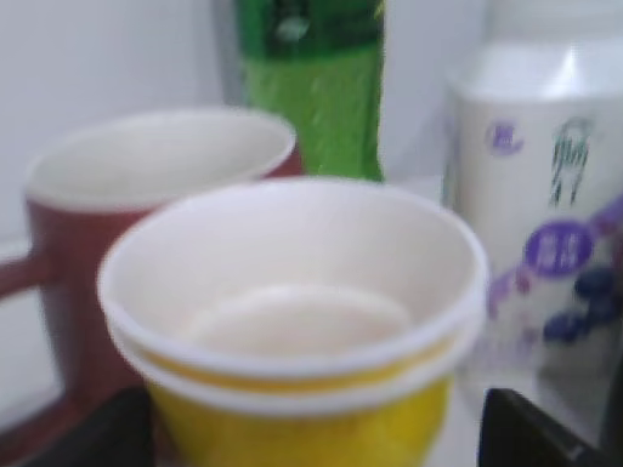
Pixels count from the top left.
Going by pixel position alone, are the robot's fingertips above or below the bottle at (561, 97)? below
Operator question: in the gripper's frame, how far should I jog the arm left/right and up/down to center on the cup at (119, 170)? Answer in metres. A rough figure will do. left: 0.06 and up: 0.03
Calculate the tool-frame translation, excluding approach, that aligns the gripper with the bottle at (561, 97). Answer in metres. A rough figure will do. right: 0.07 and up: 0.06
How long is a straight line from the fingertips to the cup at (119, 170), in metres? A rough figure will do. 0.12
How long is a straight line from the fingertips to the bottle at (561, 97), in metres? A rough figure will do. 0.11
